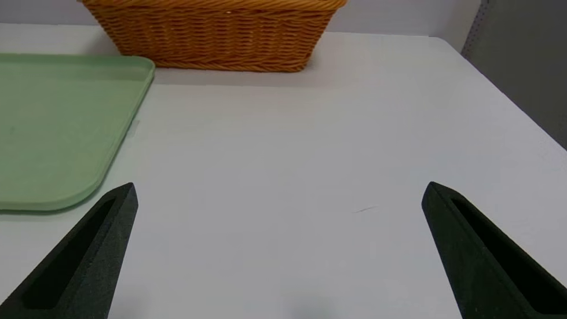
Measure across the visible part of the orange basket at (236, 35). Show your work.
Real size ~ 24.1 cm
Opposite edges: (109, 35), (321, 35)
Size in the image = 321 - 109 = 212 px
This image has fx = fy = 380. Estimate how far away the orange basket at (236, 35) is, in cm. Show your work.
Depth = focal length * real size / size in the image = 380 * 24.1 / 212 = 43.2 cm
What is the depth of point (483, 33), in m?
0.585
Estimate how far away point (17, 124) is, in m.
0.344
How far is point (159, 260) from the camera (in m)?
0.233
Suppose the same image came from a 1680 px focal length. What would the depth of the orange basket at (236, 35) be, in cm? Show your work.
Depth = focal length * real size / size in the image = 1680 * 24.1 / 212 = 191.0 cm
